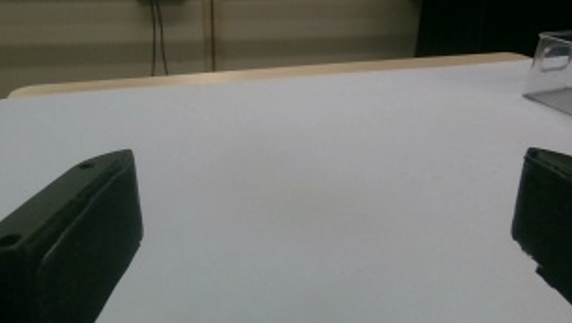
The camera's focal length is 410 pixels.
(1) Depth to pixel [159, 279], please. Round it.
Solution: 8 in
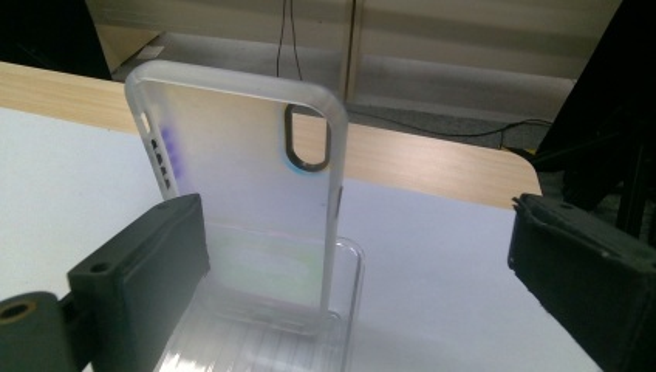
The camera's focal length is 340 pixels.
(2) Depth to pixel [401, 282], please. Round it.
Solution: 9 in
